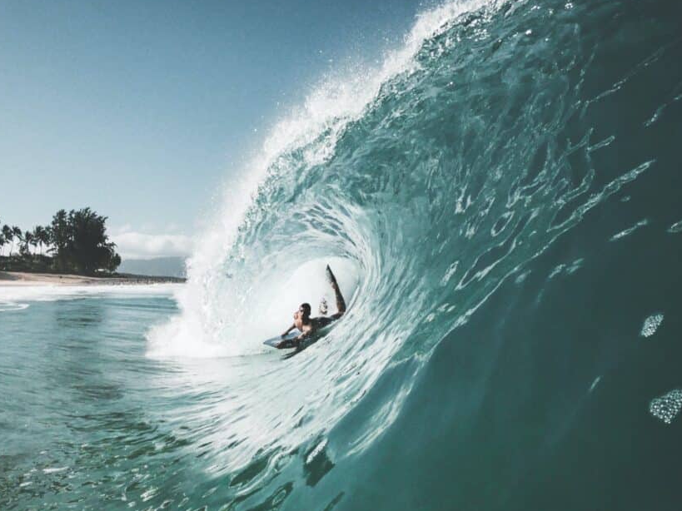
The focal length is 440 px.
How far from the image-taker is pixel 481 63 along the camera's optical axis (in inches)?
227

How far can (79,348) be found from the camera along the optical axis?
32.4 feet

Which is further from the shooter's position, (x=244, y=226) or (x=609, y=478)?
(x=244, y=226)

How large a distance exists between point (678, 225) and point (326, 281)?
29.5 ft

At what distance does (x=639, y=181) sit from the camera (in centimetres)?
342

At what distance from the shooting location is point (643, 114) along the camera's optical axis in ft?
12.6

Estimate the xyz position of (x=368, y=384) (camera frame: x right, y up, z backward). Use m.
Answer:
(0.22, -1.09, -3.78)

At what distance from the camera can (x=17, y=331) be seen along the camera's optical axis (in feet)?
39.7

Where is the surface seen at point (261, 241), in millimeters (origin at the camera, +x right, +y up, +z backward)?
(-1946, 335, -10585)

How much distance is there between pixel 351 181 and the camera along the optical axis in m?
7.97

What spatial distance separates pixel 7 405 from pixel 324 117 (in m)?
6.50

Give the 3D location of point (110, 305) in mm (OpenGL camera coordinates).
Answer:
(-13661, -2974, -25342)

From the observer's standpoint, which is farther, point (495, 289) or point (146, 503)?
point (495, 289)

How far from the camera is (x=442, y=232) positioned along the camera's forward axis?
523 centimetres

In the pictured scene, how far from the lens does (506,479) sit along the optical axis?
2264mm

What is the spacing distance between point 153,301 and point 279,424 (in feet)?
101

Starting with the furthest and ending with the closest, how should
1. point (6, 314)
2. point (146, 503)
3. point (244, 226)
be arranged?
point (6, 314) > point (244, 226) > point (146, 503)

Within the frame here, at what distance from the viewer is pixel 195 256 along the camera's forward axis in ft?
41.3

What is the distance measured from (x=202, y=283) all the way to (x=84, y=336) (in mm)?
3702

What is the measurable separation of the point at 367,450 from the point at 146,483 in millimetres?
1820

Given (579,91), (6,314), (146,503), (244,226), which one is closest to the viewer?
(146,503)

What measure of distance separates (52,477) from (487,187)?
4939 millimetres
